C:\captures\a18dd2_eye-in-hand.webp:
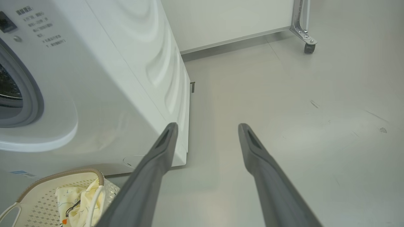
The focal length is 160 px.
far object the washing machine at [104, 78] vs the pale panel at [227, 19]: The pale panel
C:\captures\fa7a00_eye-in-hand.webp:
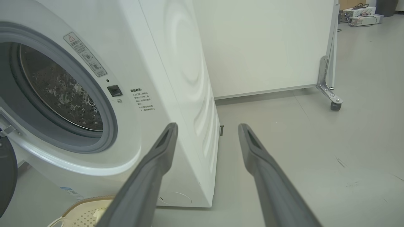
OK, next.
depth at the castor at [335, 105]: 27.3 in
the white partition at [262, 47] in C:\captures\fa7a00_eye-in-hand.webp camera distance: 28.2 in
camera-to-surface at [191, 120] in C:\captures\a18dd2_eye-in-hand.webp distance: 23.0 in
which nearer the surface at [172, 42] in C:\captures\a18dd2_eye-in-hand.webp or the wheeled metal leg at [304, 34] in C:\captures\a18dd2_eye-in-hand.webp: The surface at [172, 42] in C:\captures\a18dd2_eye-in-hand.webp
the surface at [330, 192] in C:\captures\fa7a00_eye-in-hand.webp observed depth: 17.5 in
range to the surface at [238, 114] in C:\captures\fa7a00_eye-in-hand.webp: 33.9 in
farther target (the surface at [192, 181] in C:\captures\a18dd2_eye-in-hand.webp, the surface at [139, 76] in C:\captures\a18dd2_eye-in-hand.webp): The surface at [192, 181] in C:\captures\a18dd2_eye-in-hand.webp
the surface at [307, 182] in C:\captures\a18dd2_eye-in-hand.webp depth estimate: 14.4 in
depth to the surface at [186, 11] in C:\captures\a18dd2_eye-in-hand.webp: 25.6 in
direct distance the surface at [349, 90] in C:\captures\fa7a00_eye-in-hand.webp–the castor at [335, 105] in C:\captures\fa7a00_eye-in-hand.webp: 8.5 in
